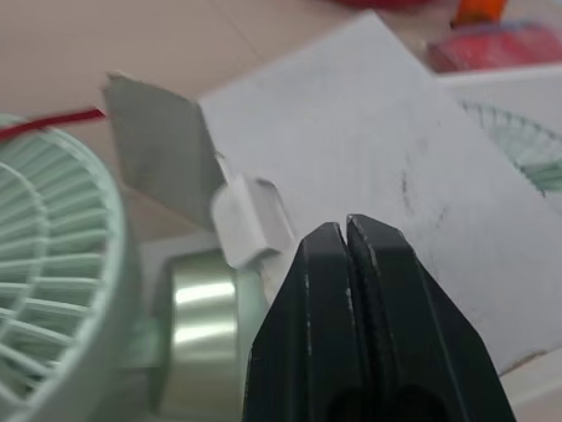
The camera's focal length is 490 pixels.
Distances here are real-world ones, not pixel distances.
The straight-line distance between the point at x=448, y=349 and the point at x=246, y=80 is 16.5 cm.
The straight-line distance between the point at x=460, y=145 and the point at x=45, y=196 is 14.1 cm.
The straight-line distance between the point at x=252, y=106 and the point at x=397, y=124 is 6.2 cm.
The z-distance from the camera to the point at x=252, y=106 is 19.4 cm.
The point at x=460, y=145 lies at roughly 14.9 cm from the camera.
